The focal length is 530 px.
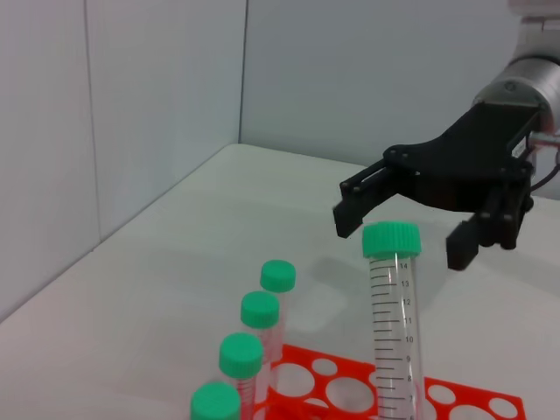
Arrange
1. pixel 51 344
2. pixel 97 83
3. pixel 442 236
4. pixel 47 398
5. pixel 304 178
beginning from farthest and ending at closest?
pixel 304 178, pixel 442 236, pixel 97 83, pixel 51 344, pixel 47 398

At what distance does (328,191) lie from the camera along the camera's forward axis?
0.70m

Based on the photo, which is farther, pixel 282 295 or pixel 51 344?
pixel 51 344

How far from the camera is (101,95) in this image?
1.571ft

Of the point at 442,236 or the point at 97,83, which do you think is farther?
the point at 442,236

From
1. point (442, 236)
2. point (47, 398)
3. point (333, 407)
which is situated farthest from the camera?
point (442, 236)

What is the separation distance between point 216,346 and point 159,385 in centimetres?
5.5

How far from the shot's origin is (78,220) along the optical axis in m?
0.49

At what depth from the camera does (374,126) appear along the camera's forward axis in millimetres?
773

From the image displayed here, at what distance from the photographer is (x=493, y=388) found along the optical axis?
0.41 meters

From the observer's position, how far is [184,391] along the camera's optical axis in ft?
1.23

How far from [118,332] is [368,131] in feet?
1.61

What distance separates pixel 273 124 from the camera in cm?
81.2

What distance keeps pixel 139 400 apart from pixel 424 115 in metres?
0.56

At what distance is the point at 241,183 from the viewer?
691mm

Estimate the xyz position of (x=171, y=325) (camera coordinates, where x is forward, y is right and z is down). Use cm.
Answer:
(43.4, -8.3, 9.2)

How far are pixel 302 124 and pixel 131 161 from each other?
1.053 feet

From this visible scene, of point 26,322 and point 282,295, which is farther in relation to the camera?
point 26,322

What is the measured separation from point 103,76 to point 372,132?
1.380 ft

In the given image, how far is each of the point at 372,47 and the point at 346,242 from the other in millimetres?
303

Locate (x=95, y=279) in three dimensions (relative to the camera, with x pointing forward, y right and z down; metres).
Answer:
(0.476, -0.158, 0.060)

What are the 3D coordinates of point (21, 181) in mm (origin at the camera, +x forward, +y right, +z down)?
(411, -193, -24)

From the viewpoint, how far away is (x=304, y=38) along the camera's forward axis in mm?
749
